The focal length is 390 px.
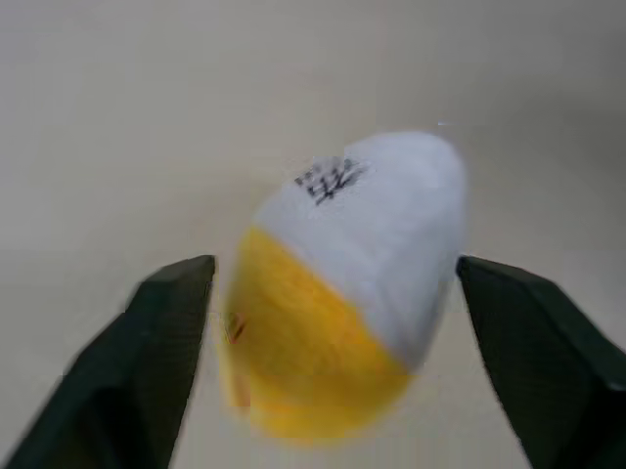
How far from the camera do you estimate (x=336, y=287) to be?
8.4cm

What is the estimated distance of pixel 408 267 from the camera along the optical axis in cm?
9.2

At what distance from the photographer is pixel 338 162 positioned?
0.350 feet

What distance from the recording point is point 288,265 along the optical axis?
0.090m

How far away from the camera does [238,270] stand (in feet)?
0.321

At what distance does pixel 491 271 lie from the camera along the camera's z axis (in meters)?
0.084

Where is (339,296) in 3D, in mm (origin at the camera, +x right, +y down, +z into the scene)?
(6, 13, 84)

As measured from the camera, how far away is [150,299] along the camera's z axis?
0.232 ft

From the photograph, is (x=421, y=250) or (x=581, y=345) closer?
(x=581, y=345)

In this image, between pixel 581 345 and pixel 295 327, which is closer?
pixel 581 345

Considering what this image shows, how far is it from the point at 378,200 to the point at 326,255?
0.070ft

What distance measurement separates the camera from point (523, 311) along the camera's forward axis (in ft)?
0.239

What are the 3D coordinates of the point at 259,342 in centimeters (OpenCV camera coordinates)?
(-1.2, 2.5, 9.0)

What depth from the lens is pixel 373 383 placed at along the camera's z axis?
0.281ft

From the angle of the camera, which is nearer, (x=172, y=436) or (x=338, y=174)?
(x=172, y=436)

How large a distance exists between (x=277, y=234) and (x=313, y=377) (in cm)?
3.4

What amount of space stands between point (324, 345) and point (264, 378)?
17 millimetres

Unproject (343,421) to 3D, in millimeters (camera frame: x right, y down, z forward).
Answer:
(7, 43, 87)

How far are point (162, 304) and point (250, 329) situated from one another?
27mm

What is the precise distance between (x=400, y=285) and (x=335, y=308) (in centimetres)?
1.7
